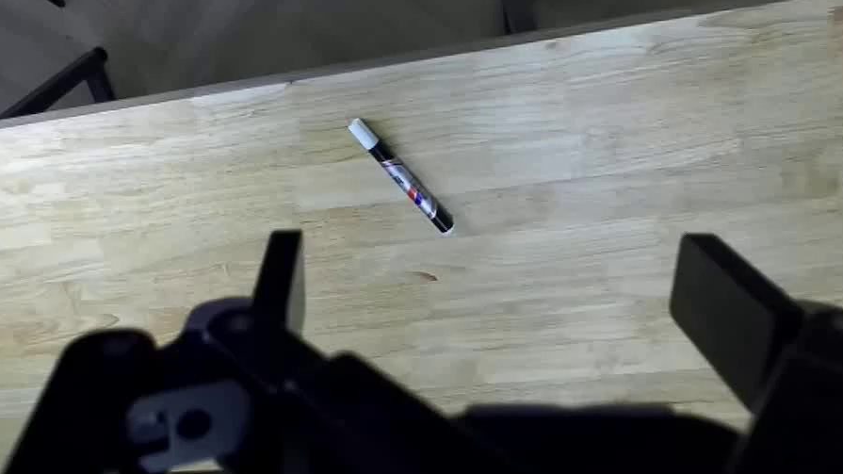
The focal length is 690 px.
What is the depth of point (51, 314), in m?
0.81
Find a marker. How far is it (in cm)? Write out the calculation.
Position in the image: (406, 178)
Edge pixels: (351, 121), (451, 229)
Apparent size = sqrt((451 - 351)^2 + (229 - 121)^2) = 147 px
Actual size: about 14.3 cm
Depth = focal length * actual size / apparent size = 690 * 14.3 / 147 = 67.1 cm
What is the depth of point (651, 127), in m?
0.62
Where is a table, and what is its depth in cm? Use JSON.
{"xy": [40, 283], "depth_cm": 78.8}
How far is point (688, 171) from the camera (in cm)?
63.5
